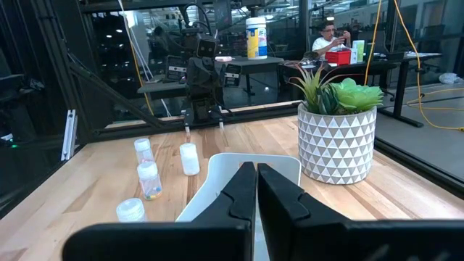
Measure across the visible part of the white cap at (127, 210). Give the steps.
True size ≈ 3.4 cm
Edges: (116, 211), (143, 209)
Size in pixels = √((143 − 116)² + (211 − 209)²) = 27 px
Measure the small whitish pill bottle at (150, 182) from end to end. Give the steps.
True size ≈ 6.7 cm
Edges: (145, 162), (154, 198)
Size in pixels = √((154 − 145)² + (198 − 162)²) = 37 px
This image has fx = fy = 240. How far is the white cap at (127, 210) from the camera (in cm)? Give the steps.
Depth = focal length × true size / size in pixels = 240 × 3.4 / 27 = 30.2 cm
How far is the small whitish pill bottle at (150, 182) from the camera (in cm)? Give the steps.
Depth = focal length × true size / size in pixels = 240 × 6.7 / 37 = 43.5 cm
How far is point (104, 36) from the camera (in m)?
3.278
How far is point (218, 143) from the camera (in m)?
0.639
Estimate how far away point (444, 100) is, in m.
3.410
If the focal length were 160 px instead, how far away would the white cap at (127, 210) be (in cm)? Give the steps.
Depth = focal length × true size / size in pixels = 160 × 3.4 / 27 = 20.1 cm
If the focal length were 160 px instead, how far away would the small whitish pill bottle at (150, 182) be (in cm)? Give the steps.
Depth = focal length × true size / size in pixels = 160 × 6.7 / 37 = 29.0 cm
